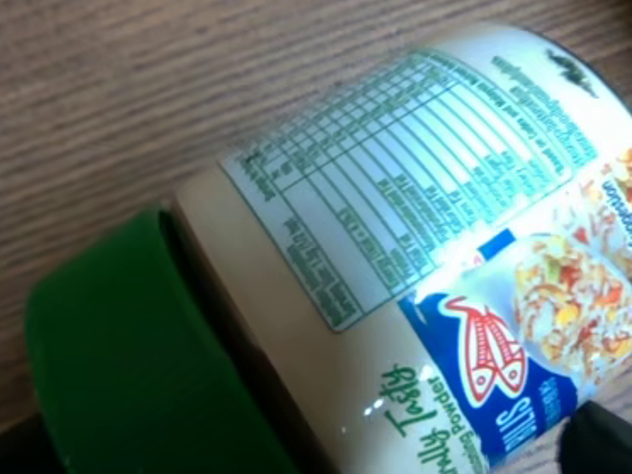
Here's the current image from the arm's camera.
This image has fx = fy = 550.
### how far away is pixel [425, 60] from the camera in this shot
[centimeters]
approximately 8.0 centimeters

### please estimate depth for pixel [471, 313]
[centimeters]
approximately 6.7 centimeters

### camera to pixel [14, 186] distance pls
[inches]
approximately 5.2 inches

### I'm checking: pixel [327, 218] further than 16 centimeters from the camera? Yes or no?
no

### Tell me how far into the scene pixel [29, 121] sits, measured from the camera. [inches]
approximately 5.3 inches

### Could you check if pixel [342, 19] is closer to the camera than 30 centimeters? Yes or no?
yes

